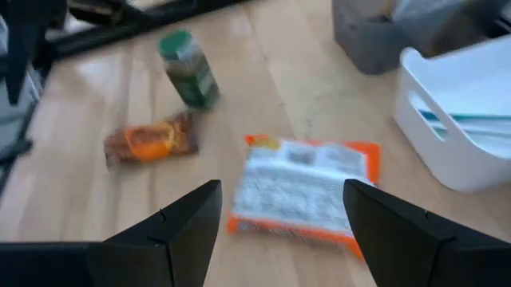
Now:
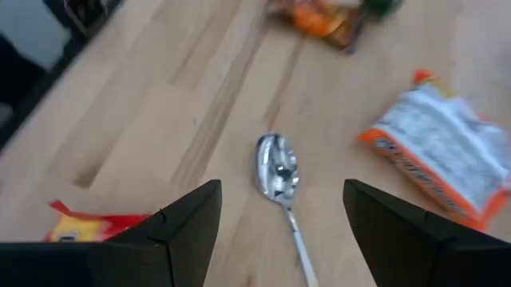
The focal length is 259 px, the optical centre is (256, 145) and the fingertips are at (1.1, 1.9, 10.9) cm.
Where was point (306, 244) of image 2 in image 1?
out of view
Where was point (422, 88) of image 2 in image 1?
[253, 153]
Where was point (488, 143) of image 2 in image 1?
[332, 162]
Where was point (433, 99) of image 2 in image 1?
[264, 158]
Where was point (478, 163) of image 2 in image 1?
[330, 188]
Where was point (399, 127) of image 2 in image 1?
[247, 203]
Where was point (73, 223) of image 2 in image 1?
out of view
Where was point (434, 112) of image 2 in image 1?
[268, 171]
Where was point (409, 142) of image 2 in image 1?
[261, 212]
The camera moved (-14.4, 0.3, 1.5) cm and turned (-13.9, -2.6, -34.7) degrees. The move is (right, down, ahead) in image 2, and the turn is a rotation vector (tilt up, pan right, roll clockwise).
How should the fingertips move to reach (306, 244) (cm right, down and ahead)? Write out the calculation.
Match in image 1: out of view, so can't triangulate
Depth: about 23.0 cm
Right of the camera = (x - centre x) * depth / focal length = (306 - 256) * 23.0 / 259 = 4.4 cm
Down from the camera = (y - centre y) * depth / focal length = (244 - 145) * 23.0 / 259 = 8.8 cm
Offset = (right, down, depth) - fingertips = (4.4, 8.8, 23.0) - (1.1, 1.9, 10.9) = (3.3, 6.9, 12.1) cm
Would closing now pinch that exact spot? no
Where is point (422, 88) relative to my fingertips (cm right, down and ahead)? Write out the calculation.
Match in image 1: (253, 153)
Lens distortion: small
Without the rotation = (253, 153) rotated by (13.9, 2.6, 34.7) degrees = (279, 93)
Disparity in x = 279 - 422 = -143 px
Pixels from centre = 279 - 256 = 23 px
Depth = (focal length * move right - pixels from centre * move ahead) / disparity = (259 * (-14.4) - 23 * 1.5) / (-143) = (-3729.6 - 34.5) / (-143) = -3764.1 / (-143) = 26.3 cm
Right of the camera: about 17.1 cm
Down from the camera: about -5.8 cm
Offset = (right, down, depth) - fingertips = (17.1, -5.8, 26.3) - (1.1, 1.9, 10.9) = (16.0, -7.7, 15.4) cm
Would closing now pinch that exact spot? no
